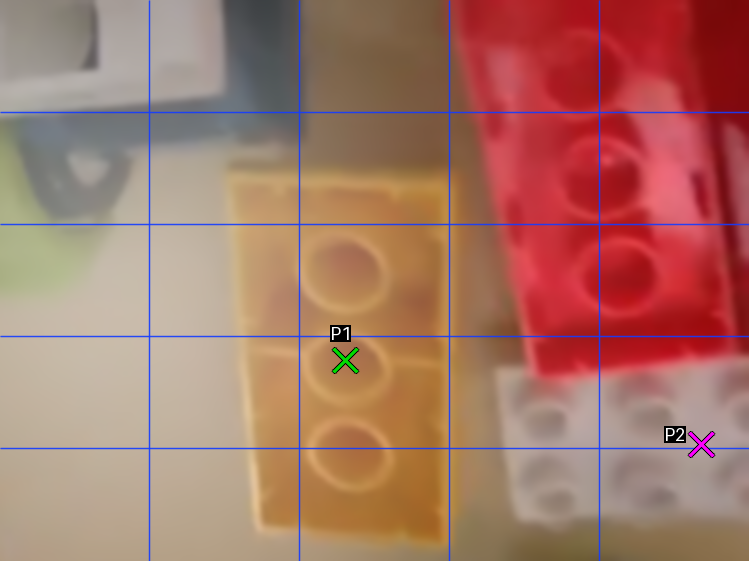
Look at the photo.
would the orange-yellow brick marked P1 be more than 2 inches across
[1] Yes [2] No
2
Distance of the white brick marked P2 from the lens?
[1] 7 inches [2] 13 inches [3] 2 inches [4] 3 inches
1
